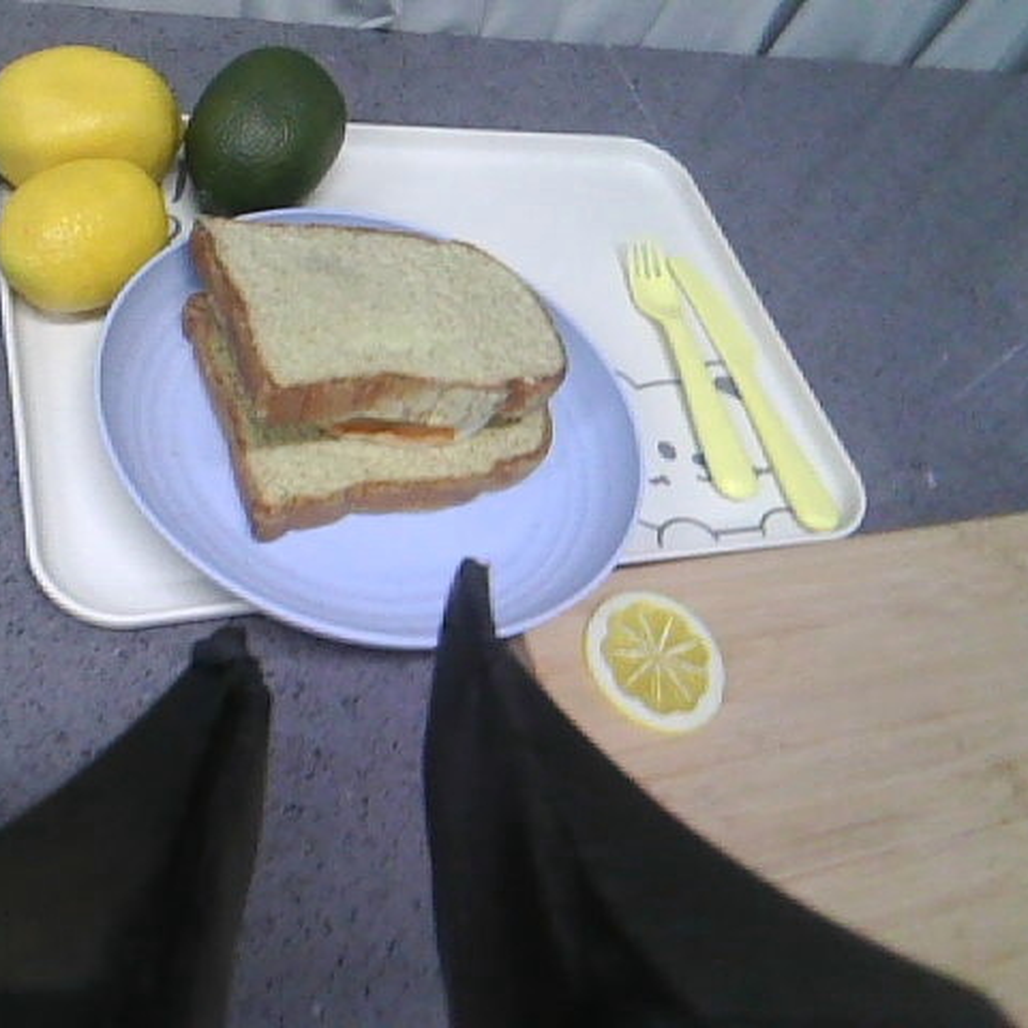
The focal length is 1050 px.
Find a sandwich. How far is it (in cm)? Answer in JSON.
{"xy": [384, 365], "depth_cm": 37.7}
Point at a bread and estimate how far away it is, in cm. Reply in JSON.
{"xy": [437, 343], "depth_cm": 39.8}
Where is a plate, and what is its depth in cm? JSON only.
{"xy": [360, 579], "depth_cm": 40.5}
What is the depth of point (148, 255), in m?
0.431
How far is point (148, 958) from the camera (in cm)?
6.3
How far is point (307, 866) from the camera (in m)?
0.350
